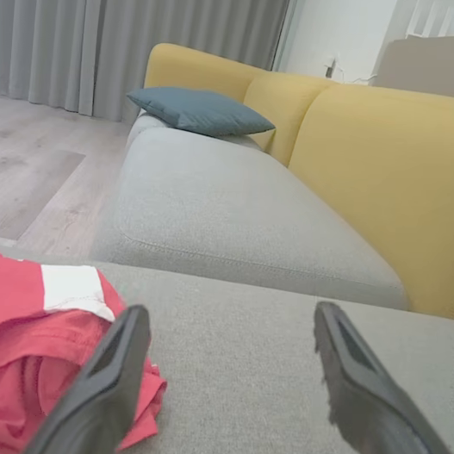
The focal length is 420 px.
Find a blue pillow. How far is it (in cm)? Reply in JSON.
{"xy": [199, 112], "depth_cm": 164.9}
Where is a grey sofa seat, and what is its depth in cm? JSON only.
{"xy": [214, 215], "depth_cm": 74.3}
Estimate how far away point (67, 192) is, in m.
1.699
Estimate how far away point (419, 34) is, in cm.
170.0
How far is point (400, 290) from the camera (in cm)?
77.1
